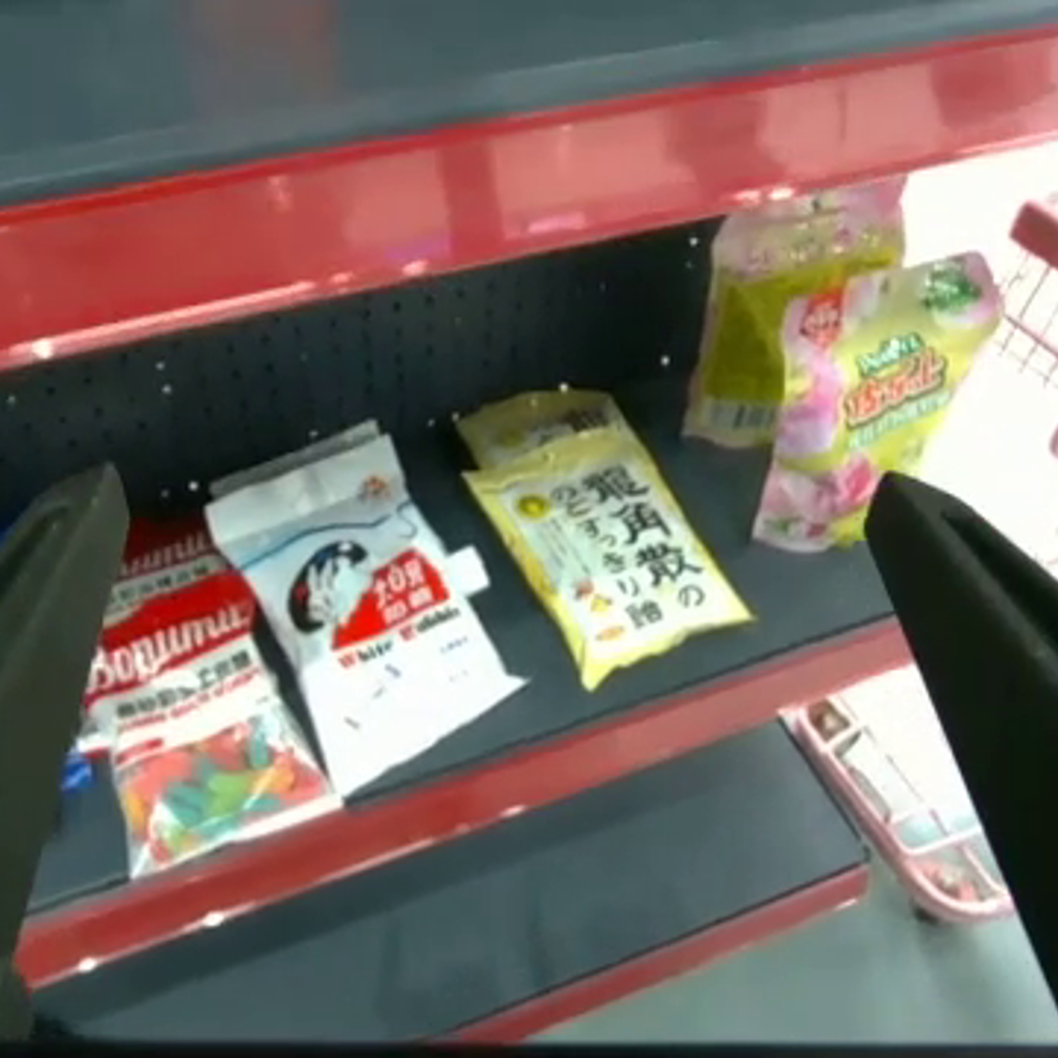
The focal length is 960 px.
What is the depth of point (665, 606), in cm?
65.4
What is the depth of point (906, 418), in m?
0.653
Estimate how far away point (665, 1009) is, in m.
0.984
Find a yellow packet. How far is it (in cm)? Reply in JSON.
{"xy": [624, 574], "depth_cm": 66.5}
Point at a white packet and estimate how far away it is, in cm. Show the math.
Position in the image: (324, 533)
Edges: (296, 470), (432, 741)
Size in pixels = √((432 − 296)² + (741 − 470)²) = 303 px
Actual size ≈ 21.1 cm
Distance = focal length × actual size / size in pixels = 960 × 21.1 / 303 = 66.9 cm
